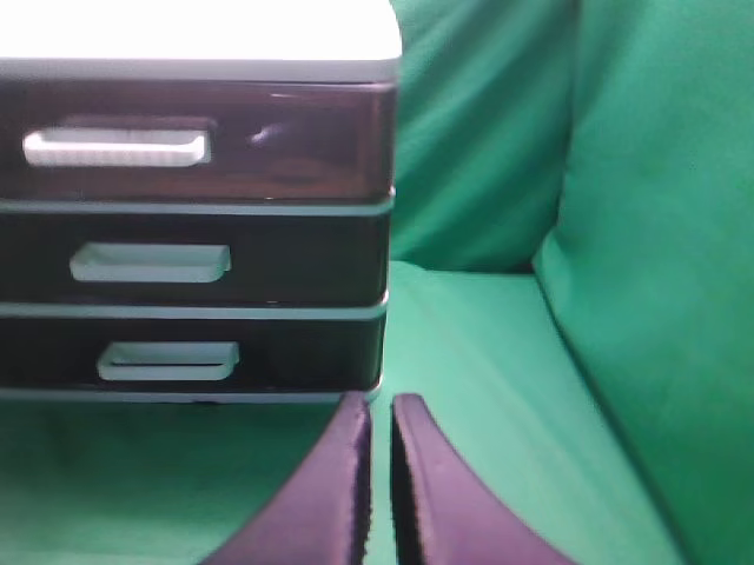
Which half of the photo would a careless crop have to discard to lose the white bar handle, right or left?
[A] left
[B] right
A
Suppose a toy car drives from the white bar handle straight to the photo's left side. Does it have to cross the middle of the photo?
[A] yes
[B] no
B
Which side of the image has the drawer @ (200,140) in it, left or right?
[A] left
[B] right
A
Would the drawer @ (200,140) have to move leftward in the picture to reach its centre?
[A] yes
[B] no
B
